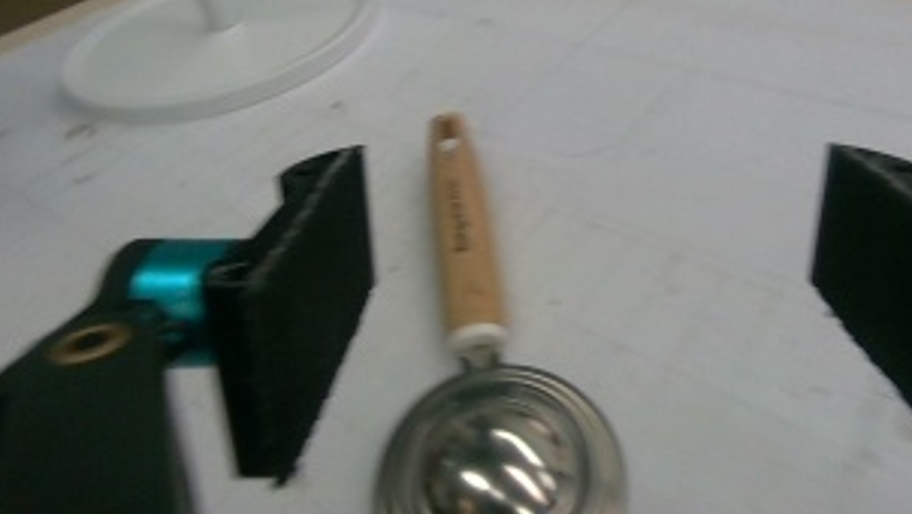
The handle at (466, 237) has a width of 2 centimetres.
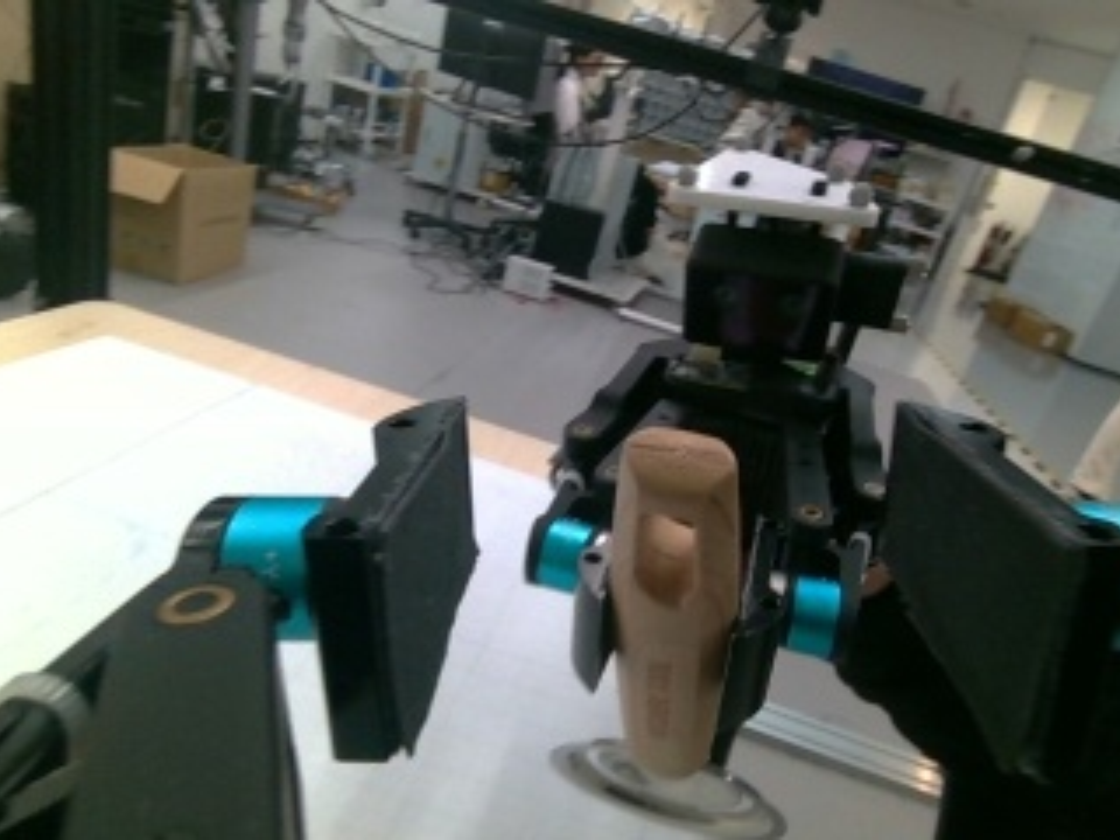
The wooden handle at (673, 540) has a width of 2 centimetres.
